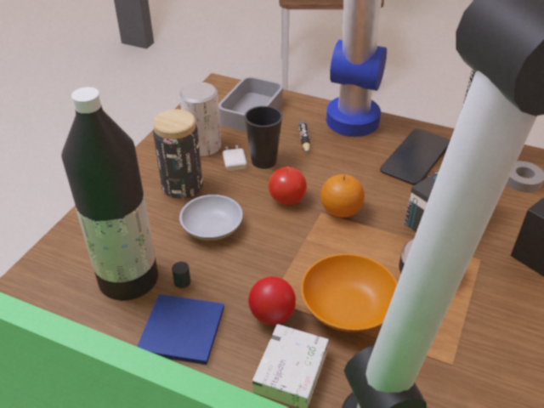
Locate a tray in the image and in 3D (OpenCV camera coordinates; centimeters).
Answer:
(248, 99), at (-4.9, -21.8, 125.7)

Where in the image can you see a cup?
(263, 135)

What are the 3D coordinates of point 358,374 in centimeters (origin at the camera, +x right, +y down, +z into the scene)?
(9.2, 18.1, 64.3)

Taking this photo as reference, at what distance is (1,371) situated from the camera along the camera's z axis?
533 millimetres

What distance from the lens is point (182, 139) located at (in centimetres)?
94.5

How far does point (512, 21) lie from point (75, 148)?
1.645 feet

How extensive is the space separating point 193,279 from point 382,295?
27.5 centimetres

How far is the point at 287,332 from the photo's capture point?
785mm

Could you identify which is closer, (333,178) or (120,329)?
(120,329)

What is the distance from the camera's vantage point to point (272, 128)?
40.24 inches

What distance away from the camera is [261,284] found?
0.801 metres

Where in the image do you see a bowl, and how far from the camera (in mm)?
[348,291], 865 mm

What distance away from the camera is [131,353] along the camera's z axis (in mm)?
437

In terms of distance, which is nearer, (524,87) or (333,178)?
(524,87)

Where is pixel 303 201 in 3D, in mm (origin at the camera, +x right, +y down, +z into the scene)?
(54, -4, 1019)

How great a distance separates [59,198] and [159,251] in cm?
148.7

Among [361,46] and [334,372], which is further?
[361,46]

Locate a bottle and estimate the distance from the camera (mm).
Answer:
[109,200], 737 mm

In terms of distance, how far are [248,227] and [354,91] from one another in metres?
0.340

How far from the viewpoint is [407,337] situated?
0.561 meters

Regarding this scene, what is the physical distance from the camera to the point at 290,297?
796 millimetres
